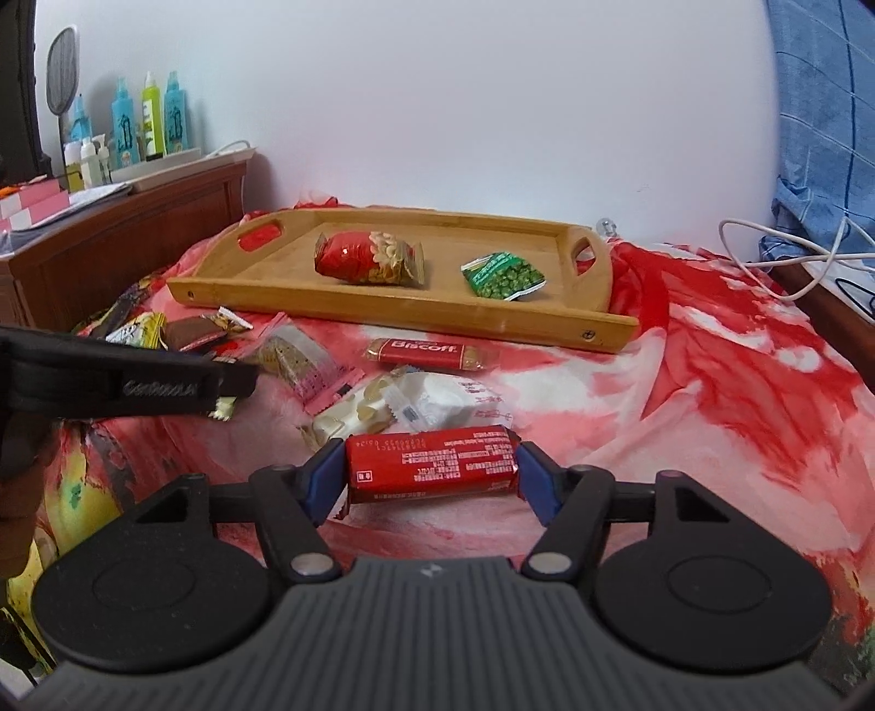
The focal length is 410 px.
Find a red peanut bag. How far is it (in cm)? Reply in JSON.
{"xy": [369, 256], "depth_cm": 29.7}
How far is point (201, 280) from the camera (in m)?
0.295
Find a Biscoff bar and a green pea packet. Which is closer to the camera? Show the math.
Biscoff bar: at (426, 352), depth ~ 22.8 cm
Green pea packet: at (503, 277), depth ~ 28.5 cm
Compare the depths: 22.8 < 28.5
Closer to the camera: Biscoff bar
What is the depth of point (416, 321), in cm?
26.7
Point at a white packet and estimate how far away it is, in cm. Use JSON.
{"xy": [438, 400], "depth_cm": 17.9}
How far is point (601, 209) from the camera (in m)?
0.596
